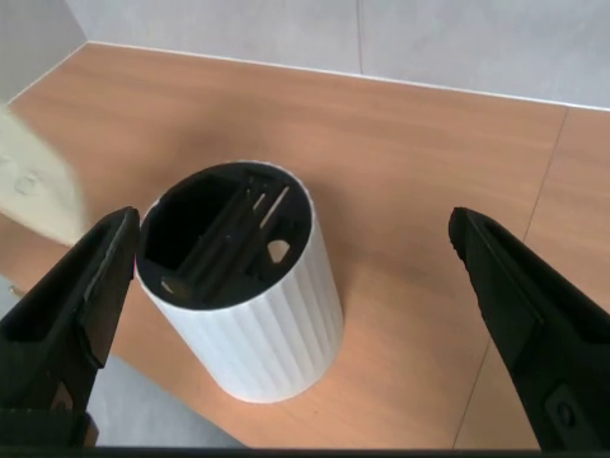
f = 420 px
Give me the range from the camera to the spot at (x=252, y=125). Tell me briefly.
It's roughly 0.772 m from the lens.

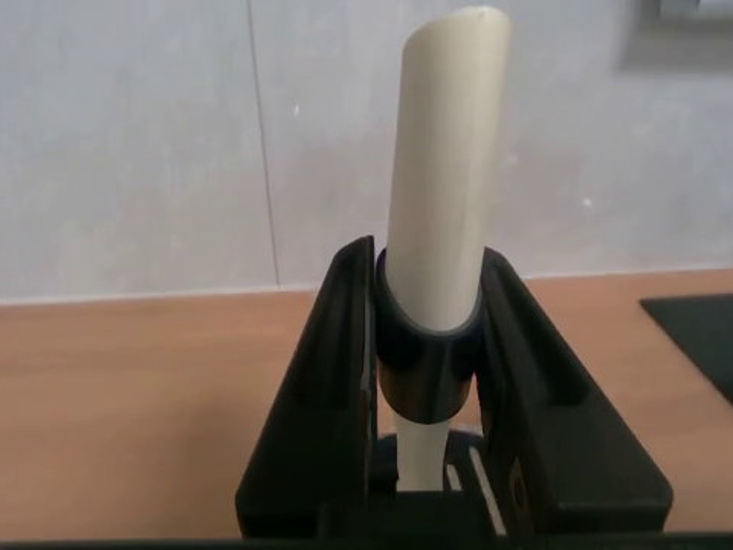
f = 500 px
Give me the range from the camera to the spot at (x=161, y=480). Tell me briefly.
It's roughly 0.452 m from the lens.

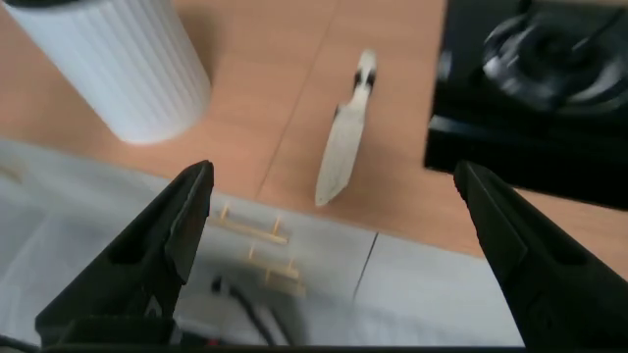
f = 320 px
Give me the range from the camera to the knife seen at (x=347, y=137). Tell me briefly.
It's roughly 0.429 m from the lens.

